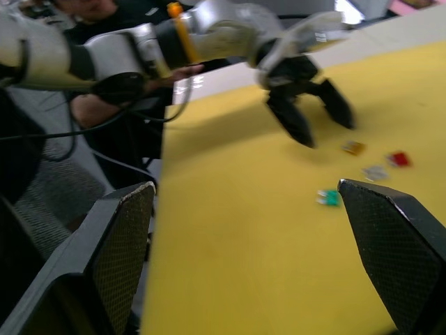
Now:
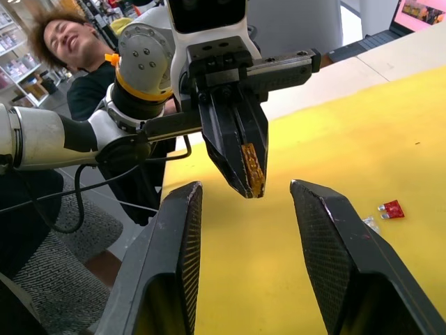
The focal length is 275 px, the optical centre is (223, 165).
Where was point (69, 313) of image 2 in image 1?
hidden
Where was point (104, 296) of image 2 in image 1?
hidden
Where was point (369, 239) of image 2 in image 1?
on the gripper
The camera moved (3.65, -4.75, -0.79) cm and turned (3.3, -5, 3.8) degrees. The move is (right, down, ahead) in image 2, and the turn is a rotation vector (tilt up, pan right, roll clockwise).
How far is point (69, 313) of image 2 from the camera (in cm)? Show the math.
In image 1: hidden, so can't triangulate
Depth ~ 59.4 cm
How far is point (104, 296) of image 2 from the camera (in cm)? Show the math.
In image 1: hidden, so can't triangulate
Depth ~ 67.4 cm
